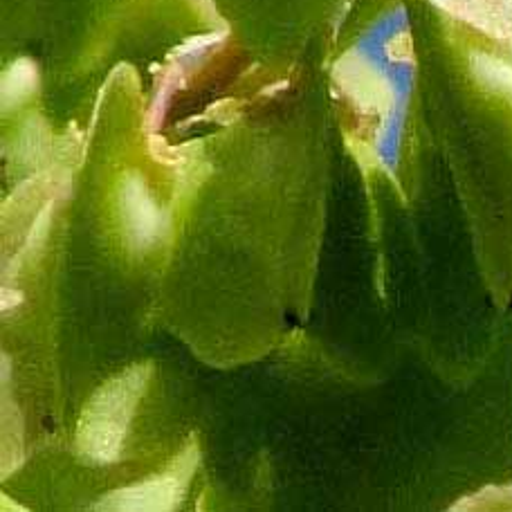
wondering how long the green fruit at x=108, y=248 is
Roughly is fine.
=> 11 mm
